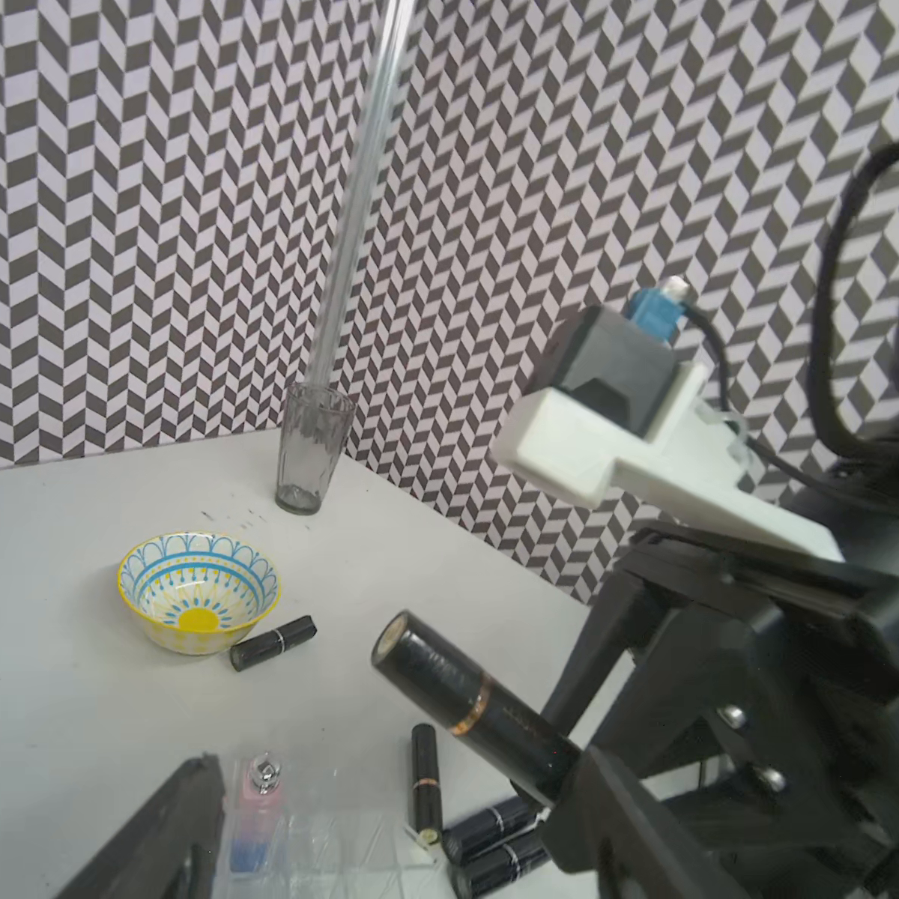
[request] Keeping the gripper still, would the blue-pink lipstick at pixel <260, 810> need to go left to be in line with it? Answer in JSON.
[reply] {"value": false}
[request] Tell me whether the held lipstick at pixel <466, 701> has to head closer to the camera or farther from the camera to reach the blue-pink lipstick at pixel <260, 810>. Answer in JSON.
[reply] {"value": "farther"}
[request] Would carrying the held lipstick at pixel <466, 701> to the organizer at pixel <341, 849> move it farther from the camera or closer to the camera? Answer in JSON.
[reply] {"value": "farther"}
[request] In the photo, does the organizer at pixel <341, 849> need to be moved right or left to come in line with the stationary gripper? Answer in JSON.
[reply] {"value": "right"}
[request] Horizontally in the photo, is the path from the held lipstick at pixel <466, 701> to the blue-pink lipstick at pixel <260, 810> to the right or to the left? Answer in JSON.
[reply] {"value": "left"}
[request] To get the held lipstick at pixel <466, 701> onto the organizer at pixel <341, 849>, is the required image direction down or up? Answer in JSON.
[reply] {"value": "down"}
